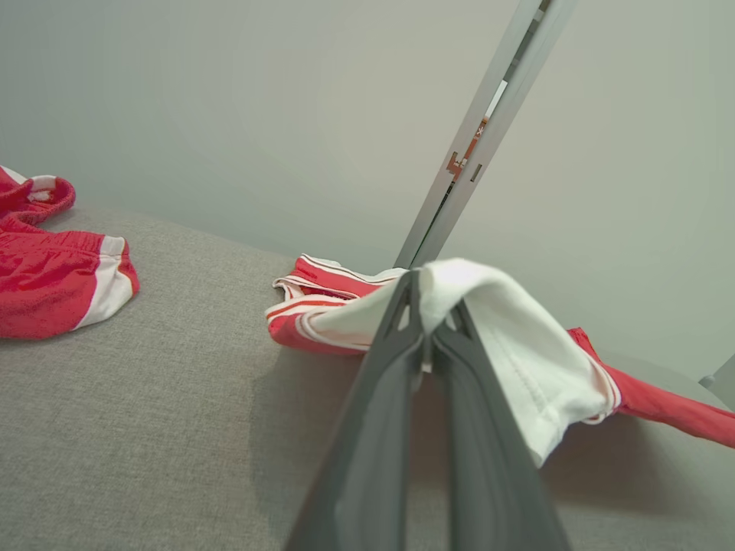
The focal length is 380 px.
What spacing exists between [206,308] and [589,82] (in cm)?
66.4

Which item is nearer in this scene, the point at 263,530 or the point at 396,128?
the point at 263,530

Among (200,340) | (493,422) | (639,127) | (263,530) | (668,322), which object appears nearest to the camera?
(493,422)

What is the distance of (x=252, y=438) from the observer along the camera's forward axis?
229 mm

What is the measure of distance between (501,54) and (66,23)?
635 mm

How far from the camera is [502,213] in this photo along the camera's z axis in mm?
697

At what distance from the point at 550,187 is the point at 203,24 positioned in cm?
62.6

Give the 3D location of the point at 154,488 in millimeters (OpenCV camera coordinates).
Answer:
(-103, 103, 193)

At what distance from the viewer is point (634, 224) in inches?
27.83

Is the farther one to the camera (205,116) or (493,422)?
(205,116)

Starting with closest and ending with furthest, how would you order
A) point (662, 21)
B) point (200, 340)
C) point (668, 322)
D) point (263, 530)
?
point (263, 530), point (200, 340), point (662, 21), point (668, 322)

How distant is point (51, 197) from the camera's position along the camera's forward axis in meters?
0.352

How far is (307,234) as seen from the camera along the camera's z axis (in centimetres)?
71.5

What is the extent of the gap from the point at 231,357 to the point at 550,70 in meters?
0.629

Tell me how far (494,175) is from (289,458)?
59.2 cm

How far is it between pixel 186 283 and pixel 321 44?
1.399 ft

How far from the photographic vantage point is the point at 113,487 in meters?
0.188

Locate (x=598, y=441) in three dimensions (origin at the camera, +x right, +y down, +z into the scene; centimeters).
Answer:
(21.6, 15.7, 32.6)

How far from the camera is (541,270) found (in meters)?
0.765

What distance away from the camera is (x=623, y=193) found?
26.49 inches

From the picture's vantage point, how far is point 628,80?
22.29 inches

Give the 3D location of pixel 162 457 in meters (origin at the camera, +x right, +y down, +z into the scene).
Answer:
(-0.105, 0.094, 0.206)
